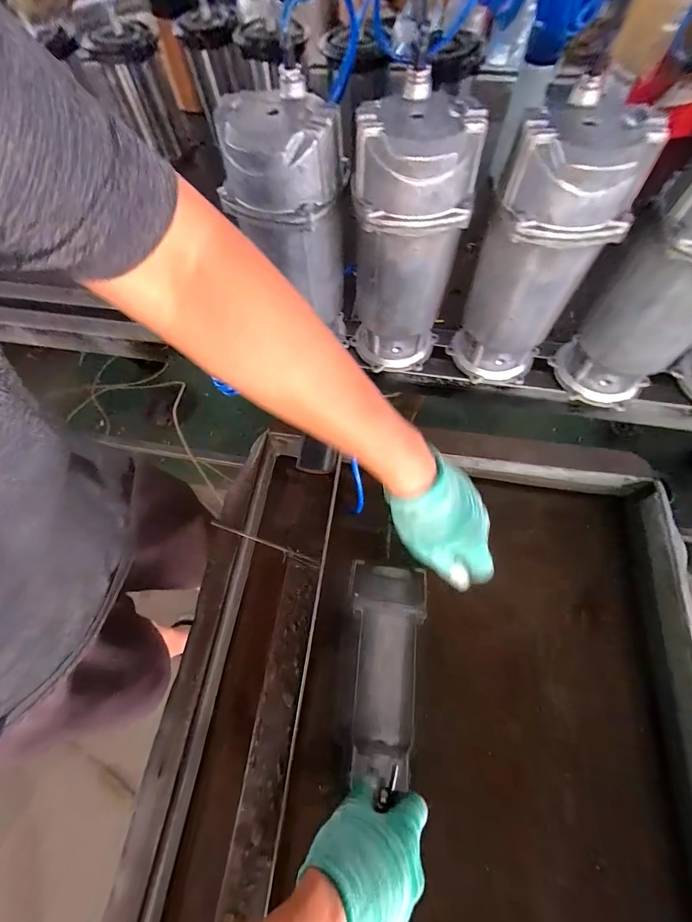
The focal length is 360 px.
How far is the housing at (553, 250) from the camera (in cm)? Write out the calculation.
Edge pixels: (610, 95), (487, 382)
True span ≈ 38.7 cm
Span in the image = √((610 − 487)² + (382 − 95)²) = 312 px
Depth = focal length × true span ÷ span in the image = 360 × 38.7 ÷ 312 = 44.7 cm
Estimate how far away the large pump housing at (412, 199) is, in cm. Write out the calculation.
Edge pixels: (421, 68), (406, 370)
True span ≈ 38.7 cm
Span in the image = √((421 − 406)² + (370 − 68)²) = 302 px
Depth = focal length × true span ÷ span in the image = 360 × 38.7 ÷ 302 = 46.1 cm
